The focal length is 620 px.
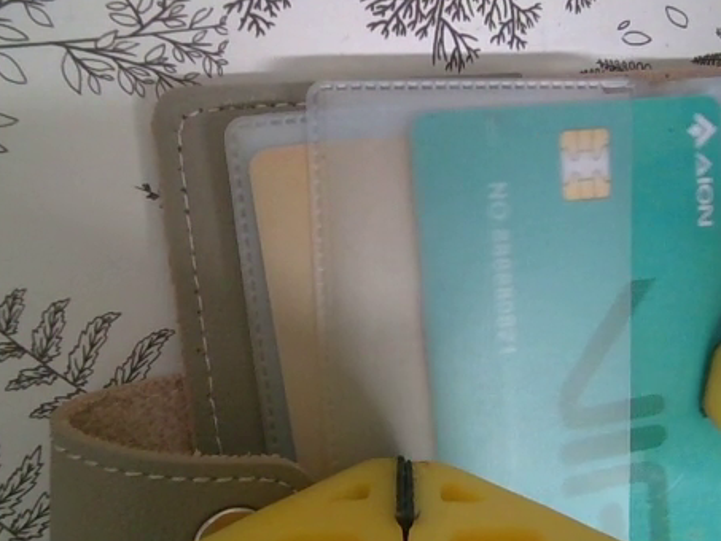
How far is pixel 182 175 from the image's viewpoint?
0.091 m

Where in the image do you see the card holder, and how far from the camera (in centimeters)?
(196, 250), 9.2 centimeters

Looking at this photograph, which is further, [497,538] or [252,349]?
[252,349]

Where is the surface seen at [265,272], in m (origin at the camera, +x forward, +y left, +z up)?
(0.091, 0.014, 0.000)

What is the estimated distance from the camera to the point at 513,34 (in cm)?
10.5

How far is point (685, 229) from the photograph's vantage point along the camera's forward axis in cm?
10.0

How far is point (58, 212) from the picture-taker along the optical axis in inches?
3.51

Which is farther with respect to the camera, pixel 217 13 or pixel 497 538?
pixel 217 13

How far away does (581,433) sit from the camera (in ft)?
0.328

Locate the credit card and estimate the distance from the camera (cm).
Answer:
[562,330], 9.7 cm

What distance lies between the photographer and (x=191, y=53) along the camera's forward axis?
0.092m

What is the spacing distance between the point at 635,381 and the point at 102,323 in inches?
3.33

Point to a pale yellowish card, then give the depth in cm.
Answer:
[279, 282], 9.0 cm

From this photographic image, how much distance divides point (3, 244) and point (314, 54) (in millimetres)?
52

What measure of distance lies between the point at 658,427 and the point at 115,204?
94mm

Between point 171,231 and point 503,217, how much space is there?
0.049 meters

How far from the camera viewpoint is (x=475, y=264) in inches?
3.67

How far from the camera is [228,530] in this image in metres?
0.072

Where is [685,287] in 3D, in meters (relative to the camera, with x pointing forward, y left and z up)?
(0.102, -0.055, -0.003)
